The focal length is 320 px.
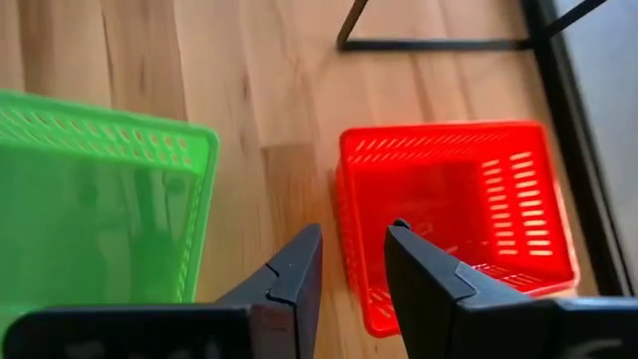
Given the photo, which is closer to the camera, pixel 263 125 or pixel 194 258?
pixel 194 258

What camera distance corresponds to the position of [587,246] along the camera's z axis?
291 millimetres

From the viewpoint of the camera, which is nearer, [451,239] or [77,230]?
[77,230]

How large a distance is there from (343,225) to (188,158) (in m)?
0.108

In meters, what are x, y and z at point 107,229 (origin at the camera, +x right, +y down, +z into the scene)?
(-0.127, 0.029, 0.187)

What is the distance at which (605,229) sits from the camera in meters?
0.284

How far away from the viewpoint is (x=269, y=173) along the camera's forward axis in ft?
0.726

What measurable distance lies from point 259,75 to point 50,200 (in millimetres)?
148

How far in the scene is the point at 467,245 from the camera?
255 mm

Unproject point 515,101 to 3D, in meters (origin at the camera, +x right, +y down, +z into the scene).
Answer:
(0.178, -0.073, 0.300)

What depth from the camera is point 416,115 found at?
0.265 m

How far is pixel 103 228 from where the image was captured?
0.611ft

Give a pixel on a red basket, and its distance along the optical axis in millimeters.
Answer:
(450, 208), 256 millimeters

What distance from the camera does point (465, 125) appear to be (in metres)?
0.206

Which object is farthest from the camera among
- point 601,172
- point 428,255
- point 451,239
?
point 601,172

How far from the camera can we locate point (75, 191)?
0.185 m

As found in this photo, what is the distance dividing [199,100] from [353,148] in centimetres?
10.9

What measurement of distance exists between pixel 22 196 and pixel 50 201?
1.3 cm

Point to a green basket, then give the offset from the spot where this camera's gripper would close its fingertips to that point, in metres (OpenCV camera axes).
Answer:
[90, 208], offset (-0.147, -0.001, 0.077)
